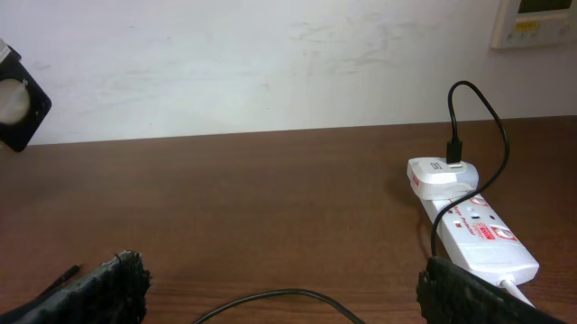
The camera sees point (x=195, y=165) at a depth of 54 centimeters.
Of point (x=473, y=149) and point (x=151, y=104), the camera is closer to point (x=473, y=149).
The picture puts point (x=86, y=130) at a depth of 66 centimeters.
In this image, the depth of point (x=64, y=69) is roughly 60 centimeters.
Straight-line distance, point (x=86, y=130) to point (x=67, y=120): 4 centimeters.
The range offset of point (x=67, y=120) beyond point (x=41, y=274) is 32 centimeters.
